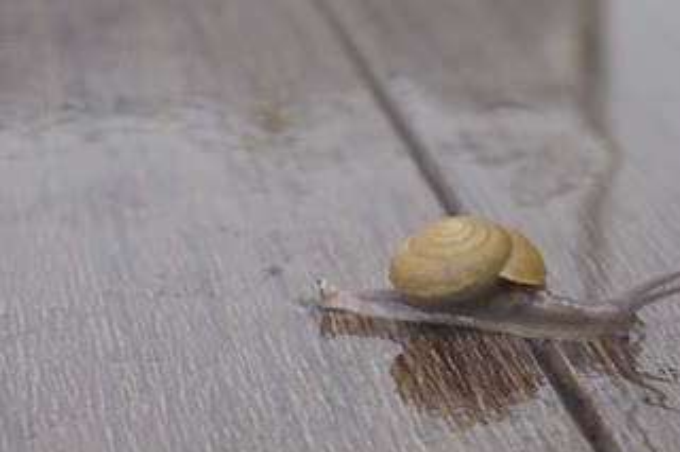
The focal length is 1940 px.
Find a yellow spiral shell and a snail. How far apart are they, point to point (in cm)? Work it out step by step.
Yellow spiral shell: pixel (464, 262), depth ≈ 24.6 cm
Snail: pixel (494, 285), depth ≈ 24.7 cm
Difference in the image plane ≈ 0.5 cm
Depth difference = 24.7 - 24.6 = 0.1 cm
Distance = √(difference in the image plane² + depth difference²) = √(0.5² + 0.1²) = 0.5 cm
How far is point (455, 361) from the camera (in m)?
0.237
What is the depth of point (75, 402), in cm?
22.6
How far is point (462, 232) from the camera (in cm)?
24.8
